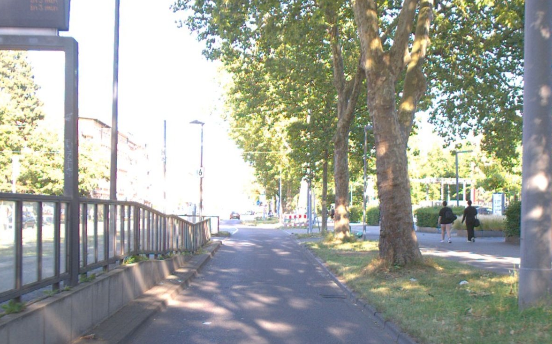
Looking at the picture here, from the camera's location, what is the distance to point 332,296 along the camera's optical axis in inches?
578

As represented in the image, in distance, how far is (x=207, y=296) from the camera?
1389 cm

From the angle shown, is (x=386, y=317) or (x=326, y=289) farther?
(x=326, y=289)

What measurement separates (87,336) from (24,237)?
1979mm

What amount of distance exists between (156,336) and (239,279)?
8276 mm

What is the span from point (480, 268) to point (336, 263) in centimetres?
461

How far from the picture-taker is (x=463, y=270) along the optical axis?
16062 mm

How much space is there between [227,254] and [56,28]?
17.2 meters

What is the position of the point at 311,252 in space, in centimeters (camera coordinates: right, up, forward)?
(123, -265, 2620)

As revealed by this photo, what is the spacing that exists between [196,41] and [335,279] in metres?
12.1

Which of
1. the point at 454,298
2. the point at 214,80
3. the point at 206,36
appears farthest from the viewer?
the point at 214,80

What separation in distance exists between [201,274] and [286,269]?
9.38 ft

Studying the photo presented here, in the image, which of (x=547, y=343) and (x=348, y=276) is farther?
(x=348, y=276)

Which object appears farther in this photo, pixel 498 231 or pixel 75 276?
pixel 498 231

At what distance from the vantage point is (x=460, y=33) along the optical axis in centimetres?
2347

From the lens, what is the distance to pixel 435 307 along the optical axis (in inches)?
432

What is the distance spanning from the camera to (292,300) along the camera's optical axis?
13.7m

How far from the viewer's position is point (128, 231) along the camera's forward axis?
11.9 metres

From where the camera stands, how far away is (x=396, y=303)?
39.0 ft

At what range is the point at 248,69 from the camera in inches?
1362

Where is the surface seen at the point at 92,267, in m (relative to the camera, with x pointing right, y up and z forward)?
(-2.24, -1.11, 9.21)

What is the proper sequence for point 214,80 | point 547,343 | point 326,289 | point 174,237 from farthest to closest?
point 214,80
point 174,237
point 326,289
point 547,343

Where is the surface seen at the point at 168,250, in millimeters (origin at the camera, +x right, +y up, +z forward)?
(-2438, -1697, 17080)
